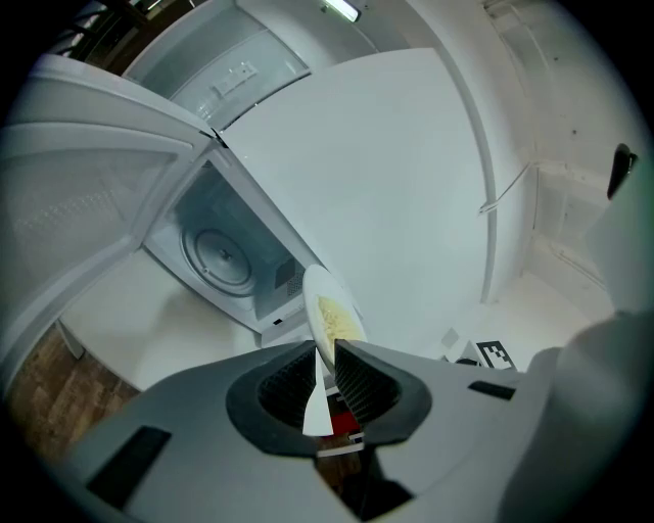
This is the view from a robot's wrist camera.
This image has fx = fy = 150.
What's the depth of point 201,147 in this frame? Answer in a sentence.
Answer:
The distance between the lens and point 201,147 is 135 millimeters.
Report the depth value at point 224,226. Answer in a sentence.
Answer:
From the viewpoint of this photo, point 224,226 is 422 millimeters away.
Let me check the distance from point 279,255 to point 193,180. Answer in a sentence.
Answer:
Measured in 3D, the distance from point 279,255 to point 193,180 is 376 millimeters.
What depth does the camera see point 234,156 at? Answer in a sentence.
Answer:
The estimated depth of point 234,156 from the camera is 170 millimeters.
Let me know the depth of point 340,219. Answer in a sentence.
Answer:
Measured from the camera, point 340,219 is 654 millimeters away.
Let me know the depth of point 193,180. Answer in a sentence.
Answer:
The distance between the lens and point 193,180 is 179 millimeters.
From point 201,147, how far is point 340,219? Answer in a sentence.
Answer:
Going straight from point 201,147 to point 340,219 covers 566 millimeters.
